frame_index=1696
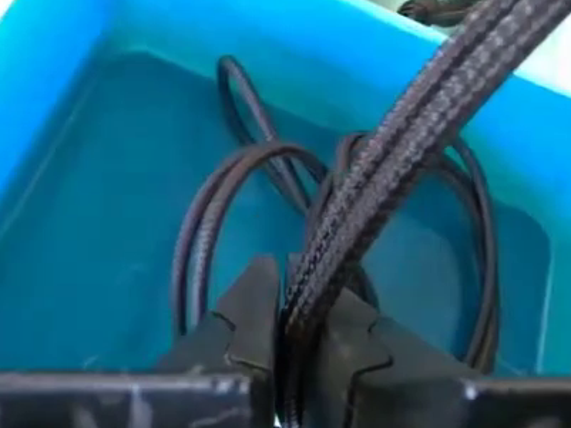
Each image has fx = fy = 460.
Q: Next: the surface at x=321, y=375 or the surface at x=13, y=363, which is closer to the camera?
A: surface at x=321, y=375
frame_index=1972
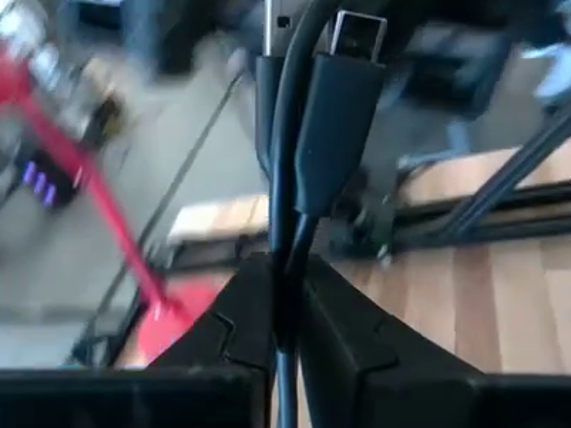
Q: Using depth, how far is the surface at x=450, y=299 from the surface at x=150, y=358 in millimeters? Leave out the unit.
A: 427
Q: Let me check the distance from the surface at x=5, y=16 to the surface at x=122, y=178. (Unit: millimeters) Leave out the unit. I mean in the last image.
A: 1945
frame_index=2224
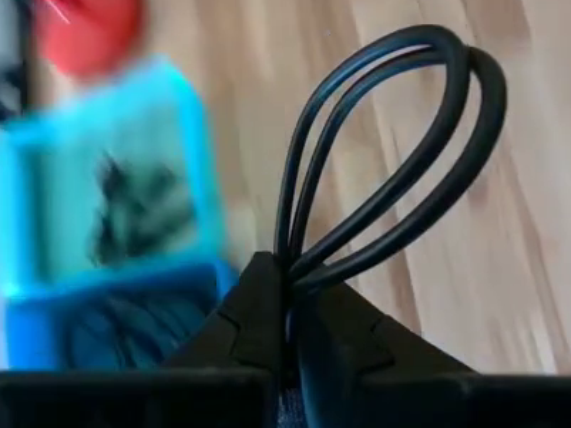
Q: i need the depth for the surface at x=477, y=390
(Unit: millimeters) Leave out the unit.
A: 37
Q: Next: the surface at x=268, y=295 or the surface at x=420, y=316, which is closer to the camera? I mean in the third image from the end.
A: surface at x=268, y=295
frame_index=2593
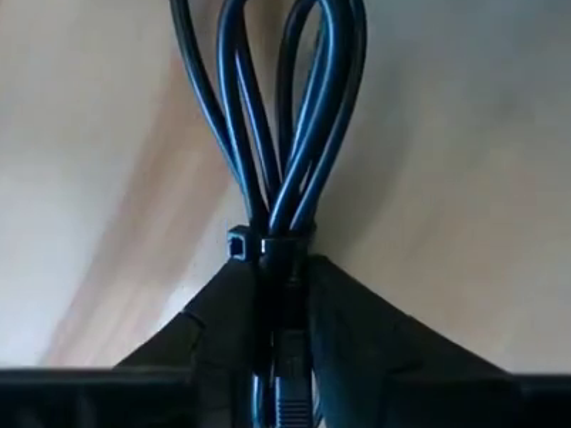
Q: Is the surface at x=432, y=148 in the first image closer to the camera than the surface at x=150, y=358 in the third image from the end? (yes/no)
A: yes
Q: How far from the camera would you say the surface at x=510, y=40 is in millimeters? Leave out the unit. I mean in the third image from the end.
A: 183
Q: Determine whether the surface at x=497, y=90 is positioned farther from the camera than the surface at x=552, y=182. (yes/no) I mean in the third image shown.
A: no
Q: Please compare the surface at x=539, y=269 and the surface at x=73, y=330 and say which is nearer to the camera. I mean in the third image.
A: surface at x=539, y=269
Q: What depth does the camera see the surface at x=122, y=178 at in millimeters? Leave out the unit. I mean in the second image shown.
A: 3643
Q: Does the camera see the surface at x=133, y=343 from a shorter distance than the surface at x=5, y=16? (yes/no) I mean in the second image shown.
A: yes
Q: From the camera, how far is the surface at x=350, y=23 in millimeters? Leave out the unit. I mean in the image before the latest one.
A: 440
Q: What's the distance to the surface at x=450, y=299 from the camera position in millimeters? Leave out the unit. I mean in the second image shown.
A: 576
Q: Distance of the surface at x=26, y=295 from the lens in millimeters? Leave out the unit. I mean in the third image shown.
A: 468
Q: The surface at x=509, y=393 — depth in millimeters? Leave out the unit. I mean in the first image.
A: 37
